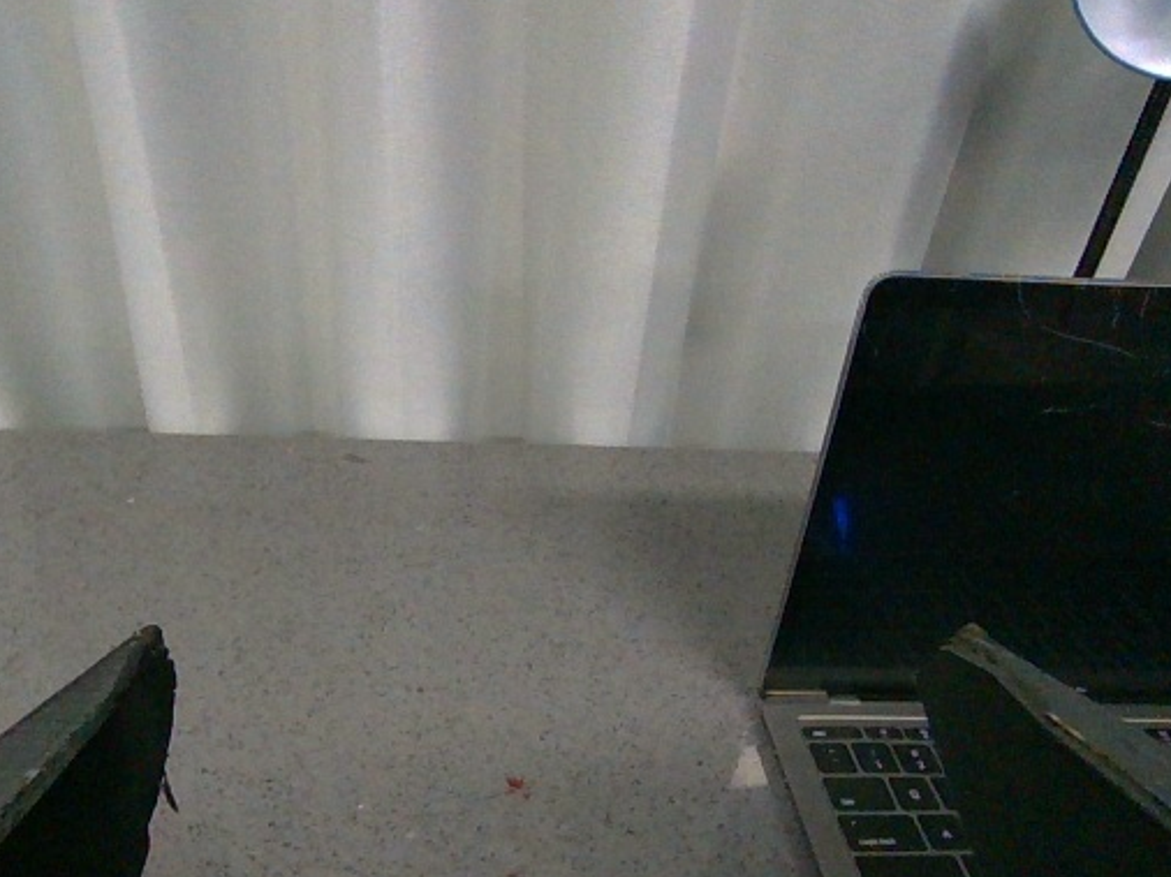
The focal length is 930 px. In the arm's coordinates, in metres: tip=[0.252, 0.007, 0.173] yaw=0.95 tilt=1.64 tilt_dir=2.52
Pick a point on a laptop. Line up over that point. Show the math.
Laptop: pixel (1021, 500)
Going straight down, the gripper lands: below the image
Error right in the image ≈ 0.225 m
Error up in the image ≈ 0.251 m
Image right, in the arm's axes = (cos(yaw), sin(yaw)) = (cos(0.95), sin(0.95)) = (0.582, 0.813)
Image up, in the arm's axes = (-sin(yaw), cos(yaw)) = (-0.813, 0.582)
Move = error right * image right + error up * image up = 0.225 * (0.582, 0.813) + 0.251 * (-0.813, 0.582) = (-0.073, 0.329) m
Goal = tip + move = (0.252, 0.007) + (-0.073, 0.329) = (0.179, 0.336) m
Length of the move = sqrt((-0.073)^2 + 0.329^2) = 0.337 m
Already lined up (within 0.02 m)? 0.337 >= 0.02, so no
